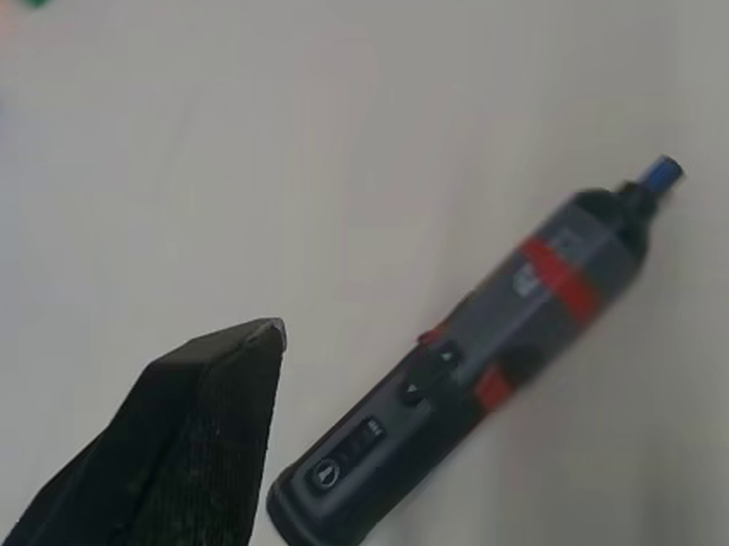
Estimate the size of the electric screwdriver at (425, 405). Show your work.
Real size ≈ 17.4 cm
Endpoints: (285, 538), (678, 167)
Size in the image = sqrt((678 - 285)^2 + (538 - 167)^2) = 540 px
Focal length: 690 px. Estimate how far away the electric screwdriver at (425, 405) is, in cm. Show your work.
Depth = focal length * real size / size in the image = 690 * 17.4 / 540 = 22.2 cm
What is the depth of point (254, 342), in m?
0.09
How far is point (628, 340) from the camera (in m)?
0.23
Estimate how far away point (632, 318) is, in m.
0.23
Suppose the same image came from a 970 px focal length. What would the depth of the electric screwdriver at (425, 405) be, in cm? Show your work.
Depth = focal length * real size / size in the image = 970 * 17.4 / 540 = 31.3 cm
